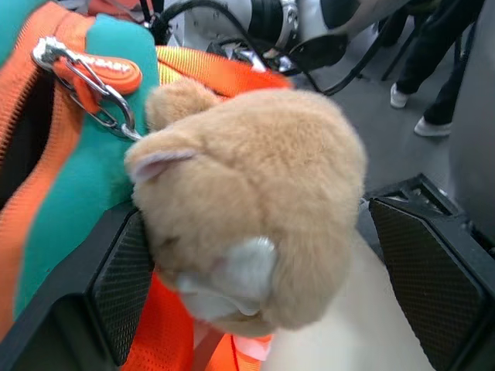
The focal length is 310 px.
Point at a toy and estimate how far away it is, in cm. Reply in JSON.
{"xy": [248, 181], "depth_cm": 7.8}
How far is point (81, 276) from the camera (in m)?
0.060
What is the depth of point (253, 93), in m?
0.094
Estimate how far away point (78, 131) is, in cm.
9.5
